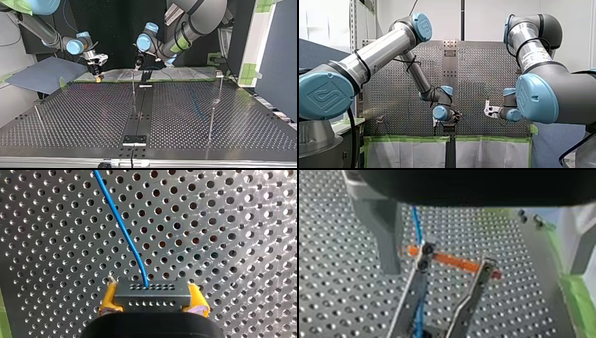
Relative to the camera, is the point at (498, 301) nearer than the forked clip @ (464, 309)?
a: Yes b: No

b: No

Relative to the camera, is the point at (428, 212) nearer than the point at (387, 283)?
a: Yes b: No

b: No

Relative to the camera, is the point at (364, 267) nearer than the point at (433, 215)?
a: No b: Yes

b: Yes

